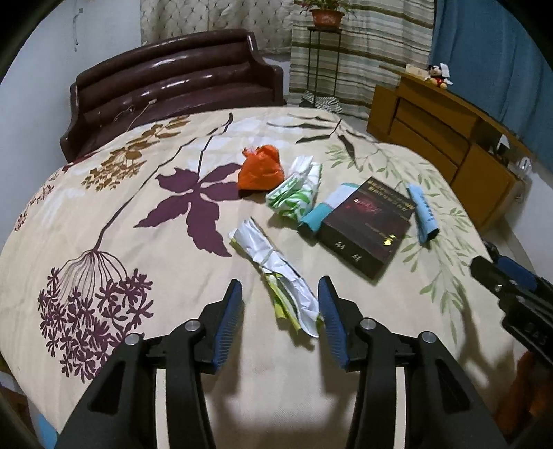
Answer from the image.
Is the long crumpled white wrapper at column 277, row 273 or is the light blue tube at column 423, row 216 the farther one from the camera?
the light blue tube

Is the bed at column 104, row 242 or is point column 217, row 55 the farther one from the camera?
point column 217, row 55

Is the dark box at column 366, row 225 or is the orange crumpled bag at column 261, row 169 the farther one from the camera?
the orange crumpled bag

